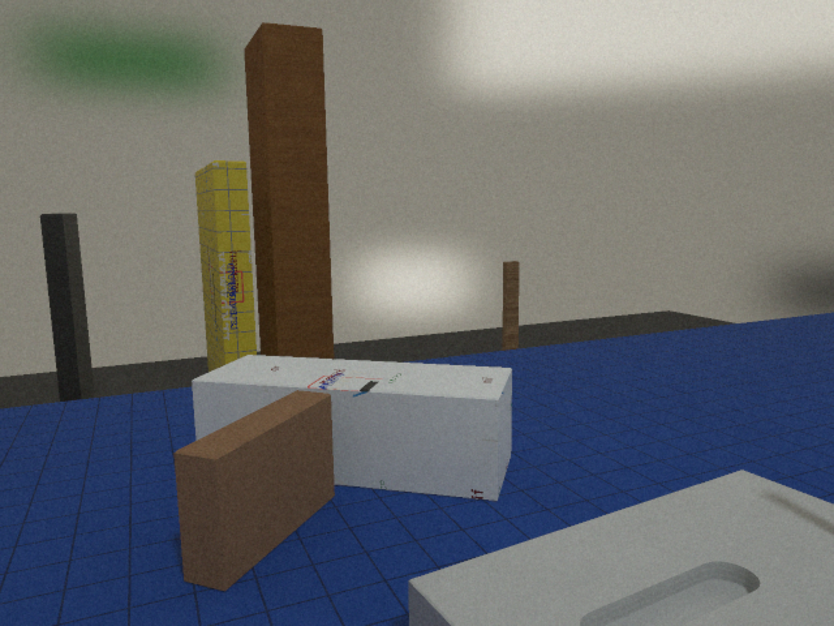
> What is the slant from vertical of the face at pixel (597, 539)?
About 90°.
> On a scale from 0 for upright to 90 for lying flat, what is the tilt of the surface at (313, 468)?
About 0°.
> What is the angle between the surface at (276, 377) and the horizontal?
About 1°.
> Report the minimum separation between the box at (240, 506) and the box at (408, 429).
About 0.9 cm.
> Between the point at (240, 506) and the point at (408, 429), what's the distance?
About 8.2 cm.
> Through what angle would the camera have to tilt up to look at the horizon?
About 9°.
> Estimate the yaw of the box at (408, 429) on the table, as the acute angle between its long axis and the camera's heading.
About 75°.
